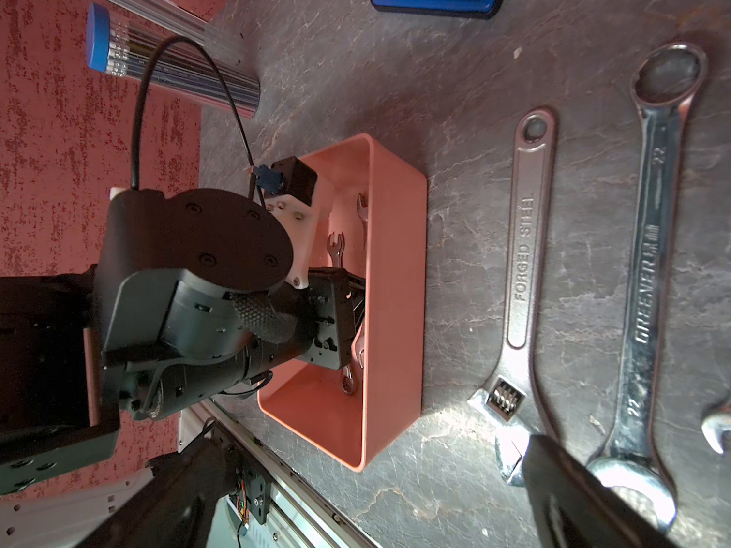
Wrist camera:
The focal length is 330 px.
> What is the fingertip distance to the adjustable wrench seen at 525,268? Answer in cm. Answer in a sentence.
Right now, the adjustable wrench seen at 525,268 is 18.9 centimeters from the gripper tips.
> From the jaws, how far left or right is the long combination wrench seen at 652,268? Answer in cm. Answer in a sentence.
The off-center distance of the long combination wrench seen at 652,268 from the gripper centerline is 16.5 centimeters to the right.
> To aim straight at the long combination wrench seen at 652,268, how far up or down in the tool frame should the gripper travel? Answer in cm. Answer in a sentence.
In the tool frame, the up-or-down offset from the tool line to the long combination wrench seen at 652,268 is 0.5 centimeters up.
> tcp to the long combination wrench seen at 652,268 along the approach axis, how far
Answer in cm. Answer in a sentence.
Moving straight along its axis, the tool tip reaches the level of the long combination wrench seen at 652,268 after 10.9 centimeters.
